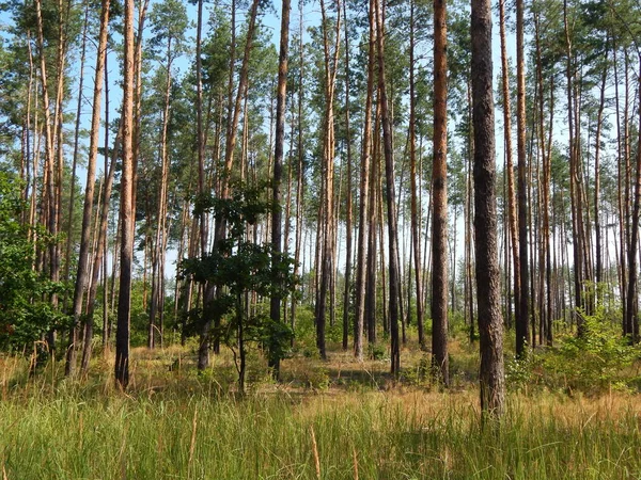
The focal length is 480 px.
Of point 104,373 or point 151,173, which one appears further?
point 151,173

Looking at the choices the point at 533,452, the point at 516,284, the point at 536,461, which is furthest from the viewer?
the point at 516,284

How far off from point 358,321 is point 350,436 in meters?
12.5

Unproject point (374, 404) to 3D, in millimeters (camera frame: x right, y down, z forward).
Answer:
(448, 1370, 3969)

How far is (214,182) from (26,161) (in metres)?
10.3

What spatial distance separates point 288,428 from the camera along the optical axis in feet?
10.5

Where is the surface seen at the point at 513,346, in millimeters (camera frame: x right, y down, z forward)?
(7614, 4197, 18875)

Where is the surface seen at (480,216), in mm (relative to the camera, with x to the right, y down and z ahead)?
(1697, -255, 5078)

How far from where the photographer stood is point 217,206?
28.4ft

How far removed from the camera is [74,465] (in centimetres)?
249

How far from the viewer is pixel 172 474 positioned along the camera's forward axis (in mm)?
2445

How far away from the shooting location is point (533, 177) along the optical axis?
1353 inches

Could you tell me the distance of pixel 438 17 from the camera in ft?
32.9

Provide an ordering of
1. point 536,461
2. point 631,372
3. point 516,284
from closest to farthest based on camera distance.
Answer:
point 536,461 < point 631,372 < point 516,284

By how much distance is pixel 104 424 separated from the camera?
316 cm

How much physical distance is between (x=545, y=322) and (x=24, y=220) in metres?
30.1

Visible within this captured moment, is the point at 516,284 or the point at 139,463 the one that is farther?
the point at 516,284

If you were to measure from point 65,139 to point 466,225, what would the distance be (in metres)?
24.1

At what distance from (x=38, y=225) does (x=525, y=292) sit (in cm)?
1293

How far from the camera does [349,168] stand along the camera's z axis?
22.0 m

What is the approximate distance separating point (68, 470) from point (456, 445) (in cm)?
237

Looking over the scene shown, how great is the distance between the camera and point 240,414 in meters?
3.76
